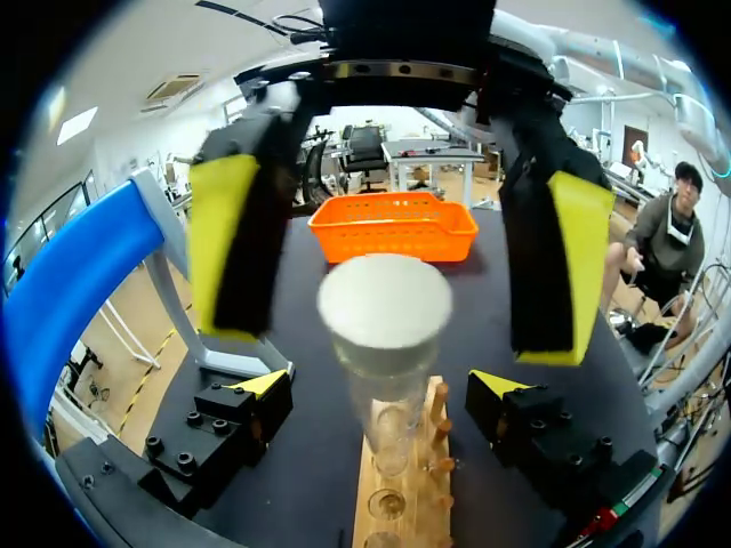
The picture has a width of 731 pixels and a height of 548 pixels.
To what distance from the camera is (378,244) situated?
41.3 cm

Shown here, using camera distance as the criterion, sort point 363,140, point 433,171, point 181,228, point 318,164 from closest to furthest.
point 181,228
point 318,164
point 363,140
point 433,171

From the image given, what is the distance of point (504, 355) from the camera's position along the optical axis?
0.867 ft

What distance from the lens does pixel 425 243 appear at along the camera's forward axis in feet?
1.318

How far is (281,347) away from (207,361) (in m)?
0.119

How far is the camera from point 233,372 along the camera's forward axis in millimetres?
267

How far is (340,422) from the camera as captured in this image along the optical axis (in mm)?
222

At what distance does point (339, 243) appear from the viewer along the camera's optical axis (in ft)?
1.371

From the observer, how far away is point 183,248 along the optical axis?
0.509ft

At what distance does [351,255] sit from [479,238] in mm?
278

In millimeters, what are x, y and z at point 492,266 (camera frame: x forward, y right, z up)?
(409, 210, 35)

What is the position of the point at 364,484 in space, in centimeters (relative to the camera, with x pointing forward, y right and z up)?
(15.8, -1.1, -17.2)

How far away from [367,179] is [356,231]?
2.779 meters

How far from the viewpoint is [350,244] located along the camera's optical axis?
16.43 inches

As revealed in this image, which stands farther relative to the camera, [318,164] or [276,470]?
[318,164]

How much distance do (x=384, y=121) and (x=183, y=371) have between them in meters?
5.115

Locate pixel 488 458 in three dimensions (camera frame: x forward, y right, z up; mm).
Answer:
(172, 106, -166)

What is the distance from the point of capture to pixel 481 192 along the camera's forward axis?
3.099 m

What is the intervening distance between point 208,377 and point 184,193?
3406 mm

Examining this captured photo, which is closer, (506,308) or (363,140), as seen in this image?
(506,308)

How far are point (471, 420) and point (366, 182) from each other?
3.228 meters

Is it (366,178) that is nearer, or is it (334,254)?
(334,254)

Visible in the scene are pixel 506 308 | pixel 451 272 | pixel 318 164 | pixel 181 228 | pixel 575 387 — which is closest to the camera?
pixel 181 228
